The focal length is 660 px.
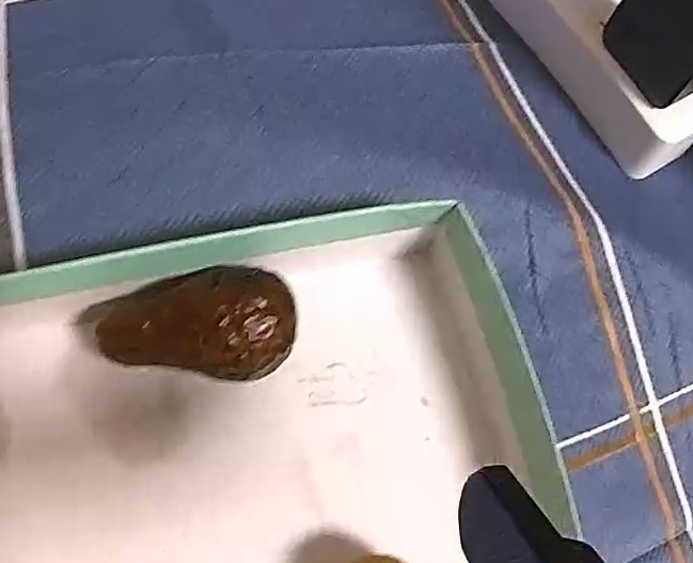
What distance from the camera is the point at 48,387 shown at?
0.176m

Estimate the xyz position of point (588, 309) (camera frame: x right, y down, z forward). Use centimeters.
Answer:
(8.7, 0.9, 22.3)

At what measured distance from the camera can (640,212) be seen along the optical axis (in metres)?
0.247

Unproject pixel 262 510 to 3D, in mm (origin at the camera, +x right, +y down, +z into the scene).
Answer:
(-22, 64, 175)

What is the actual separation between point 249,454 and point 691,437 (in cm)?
16.0

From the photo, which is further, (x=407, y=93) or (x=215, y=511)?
(x=407, y=93)

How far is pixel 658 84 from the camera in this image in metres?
0.231

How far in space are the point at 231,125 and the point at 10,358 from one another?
0.109 m

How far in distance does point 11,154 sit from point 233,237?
0.090m

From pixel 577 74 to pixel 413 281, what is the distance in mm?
125

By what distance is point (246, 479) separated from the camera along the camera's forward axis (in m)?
0.178

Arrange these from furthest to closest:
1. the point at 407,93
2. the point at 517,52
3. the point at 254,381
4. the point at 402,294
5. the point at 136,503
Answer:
the point at 517,52 > the point at 407,93 > the point at 402,294 > the point at 254,381 > the point at 136,503

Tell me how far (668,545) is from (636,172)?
0.477ft

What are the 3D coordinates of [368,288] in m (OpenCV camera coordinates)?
(0.007, 0.002, 0.209)

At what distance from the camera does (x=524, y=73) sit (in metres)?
0.267

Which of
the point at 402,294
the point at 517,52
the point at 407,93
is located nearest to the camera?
the point at 402,294

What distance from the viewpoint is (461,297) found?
7.97 inches

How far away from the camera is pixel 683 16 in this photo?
202mm

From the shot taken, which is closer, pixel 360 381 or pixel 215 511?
pixel 215 511

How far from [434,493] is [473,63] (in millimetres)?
172

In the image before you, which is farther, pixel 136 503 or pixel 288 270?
pixel 288 270

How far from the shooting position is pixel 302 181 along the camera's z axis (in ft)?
0.716

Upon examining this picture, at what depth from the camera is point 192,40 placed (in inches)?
9.29
